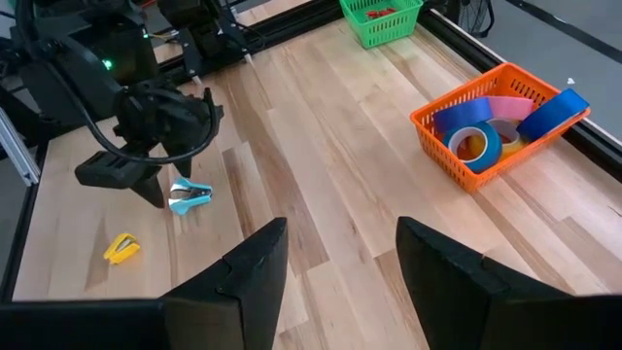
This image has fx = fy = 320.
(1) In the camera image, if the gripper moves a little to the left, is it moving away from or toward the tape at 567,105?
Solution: Away from
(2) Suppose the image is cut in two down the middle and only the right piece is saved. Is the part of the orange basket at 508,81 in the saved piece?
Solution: Yes
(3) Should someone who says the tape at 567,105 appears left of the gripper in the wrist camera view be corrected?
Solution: Yes
